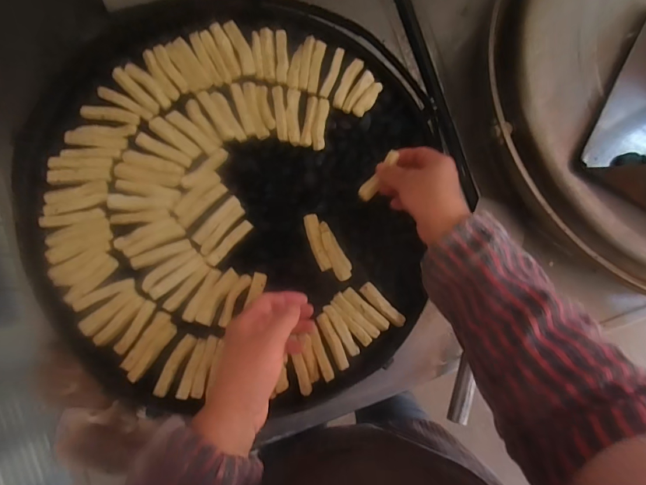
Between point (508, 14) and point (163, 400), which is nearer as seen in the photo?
point (163, 400)

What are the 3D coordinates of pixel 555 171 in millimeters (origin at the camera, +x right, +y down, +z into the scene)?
(296, -91, 486)

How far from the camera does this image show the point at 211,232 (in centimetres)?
49.8

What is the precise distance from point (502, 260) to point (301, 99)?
348 mm

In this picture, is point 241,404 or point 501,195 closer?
point 241,404

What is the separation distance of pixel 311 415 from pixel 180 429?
270 mm

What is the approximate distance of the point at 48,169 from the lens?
1.607 feet

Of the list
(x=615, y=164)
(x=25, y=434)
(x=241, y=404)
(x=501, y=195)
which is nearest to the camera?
(x=241, y=404)

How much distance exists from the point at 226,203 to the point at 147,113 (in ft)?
0.541

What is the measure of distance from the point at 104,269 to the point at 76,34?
379 millimetres

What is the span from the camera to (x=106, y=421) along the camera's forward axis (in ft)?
1.615

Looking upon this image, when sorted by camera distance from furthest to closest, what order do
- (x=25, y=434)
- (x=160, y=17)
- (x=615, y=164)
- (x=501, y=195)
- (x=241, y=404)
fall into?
(x=25, y=434) > (x=501, y=195) > (x=160, y=17) > (x=615, y=164) > (x=241, y=404)

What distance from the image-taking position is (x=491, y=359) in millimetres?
331

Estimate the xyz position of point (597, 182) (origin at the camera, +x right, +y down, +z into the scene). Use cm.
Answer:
(33.5, -7.3, 46.6)

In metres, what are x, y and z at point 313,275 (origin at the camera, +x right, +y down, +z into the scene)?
(-0.012, 0.045, 0.519)

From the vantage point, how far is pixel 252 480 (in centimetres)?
30.6

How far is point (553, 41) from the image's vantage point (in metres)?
0.487

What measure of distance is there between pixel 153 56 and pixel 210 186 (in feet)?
0.653

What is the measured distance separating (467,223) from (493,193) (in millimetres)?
293

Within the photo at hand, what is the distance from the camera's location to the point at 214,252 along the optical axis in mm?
493

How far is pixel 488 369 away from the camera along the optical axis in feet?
1.099

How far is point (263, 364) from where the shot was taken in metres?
0.324

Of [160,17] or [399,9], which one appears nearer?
[160,17]
